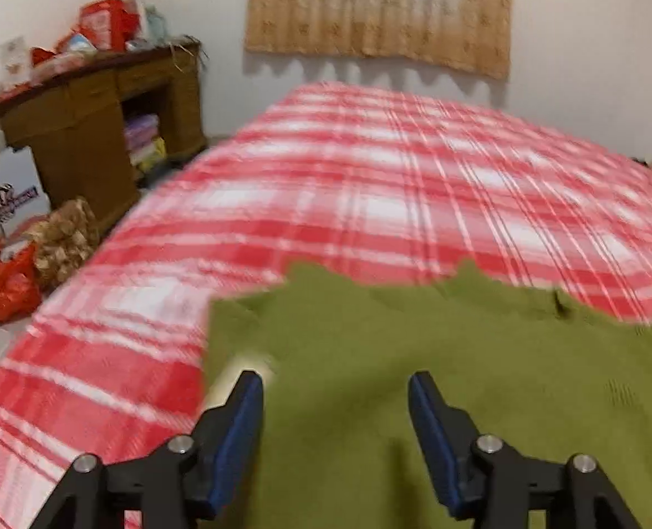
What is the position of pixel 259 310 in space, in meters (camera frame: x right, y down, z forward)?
(-0.038, 0.026, 0.190)

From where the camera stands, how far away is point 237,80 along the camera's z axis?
6.086ft

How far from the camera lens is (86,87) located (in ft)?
3.115

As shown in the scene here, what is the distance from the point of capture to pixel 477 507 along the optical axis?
57mm

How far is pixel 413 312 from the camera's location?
213 mm

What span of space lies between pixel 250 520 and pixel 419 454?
8.0 centimetres

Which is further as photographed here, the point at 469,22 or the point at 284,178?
the point at 469,22

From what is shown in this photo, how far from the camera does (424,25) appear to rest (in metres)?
1.468

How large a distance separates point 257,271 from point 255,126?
1.529 ft

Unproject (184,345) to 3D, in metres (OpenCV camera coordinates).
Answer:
(-0.086, 0.048, 0.191)

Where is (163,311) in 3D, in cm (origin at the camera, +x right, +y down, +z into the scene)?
(-10.9, 3.0, 21.0)

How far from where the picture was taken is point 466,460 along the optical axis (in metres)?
0.068

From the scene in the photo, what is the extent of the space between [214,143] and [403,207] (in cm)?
209.5

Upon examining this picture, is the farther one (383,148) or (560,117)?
(560,117)

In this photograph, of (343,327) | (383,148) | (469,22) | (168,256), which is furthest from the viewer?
(469,22)

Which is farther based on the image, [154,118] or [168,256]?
[154,118]

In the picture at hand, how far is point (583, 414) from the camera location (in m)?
0.148

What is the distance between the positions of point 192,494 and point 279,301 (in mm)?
138

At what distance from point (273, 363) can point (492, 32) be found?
207.3cm

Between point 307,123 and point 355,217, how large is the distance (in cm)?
38.7

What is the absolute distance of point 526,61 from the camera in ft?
4.905

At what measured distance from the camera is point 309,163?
1.427 feet

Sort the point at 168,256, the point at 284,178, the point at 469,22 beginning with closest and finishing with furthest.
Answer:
1. the point at 168,256
2. the point at 284,178
3. the point at 469,22
